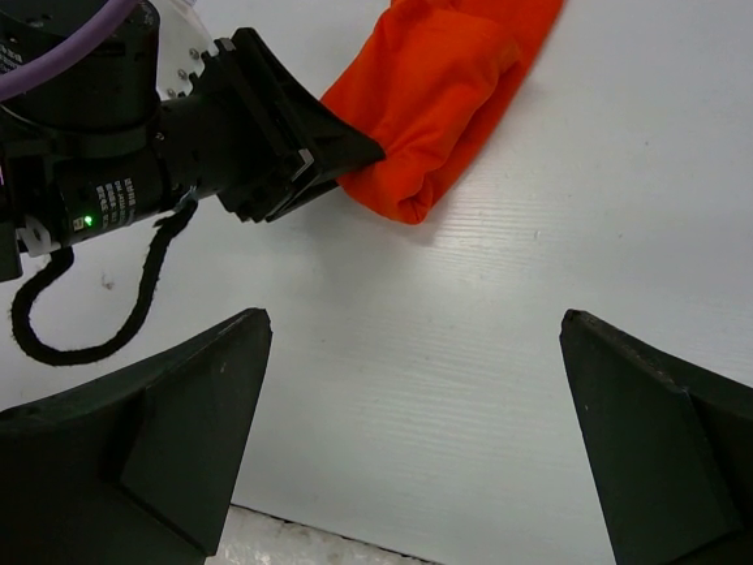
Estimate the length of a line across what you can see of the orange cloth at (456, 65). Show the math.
True size ~ 11.4 cm
Endpoints: (377, 25), (513, 94)
Size in pixels = sqrt((513 - 377)**2 + (94 - 25)**2) = 153 px
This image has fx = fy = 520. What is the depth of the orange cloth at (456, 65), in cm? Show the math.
Depth = focal length * true size / size in pixels = 520 * 11.4 / 153 = 38.7 cm
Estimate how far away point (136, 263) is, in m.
0.441
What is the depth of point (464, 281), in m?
0.358
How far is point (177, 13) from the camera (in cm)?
29.0
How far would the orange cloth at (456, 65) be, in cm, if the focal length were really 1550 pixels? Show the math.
Depth = focal length * true size / size in pixels = 1550 * 11.4 / 153 = 115.5 cm
